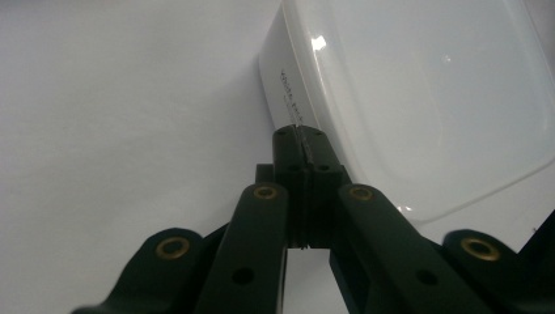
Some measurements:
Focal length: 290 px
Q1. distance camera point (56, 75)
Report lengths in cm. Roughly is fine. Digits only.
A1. 13

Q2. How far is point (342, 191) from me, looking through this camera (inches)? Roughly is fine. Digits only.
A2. 3

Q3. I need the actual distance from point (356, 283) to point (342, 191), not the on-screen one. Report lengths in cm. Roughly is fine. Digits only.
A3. 2

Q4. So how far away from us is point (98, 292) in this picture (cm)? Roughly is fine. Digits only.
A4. 12

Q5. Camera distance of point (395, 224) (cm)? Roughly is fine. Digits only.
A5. 7

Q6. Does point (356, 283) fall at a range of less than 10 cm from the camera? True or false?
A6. True

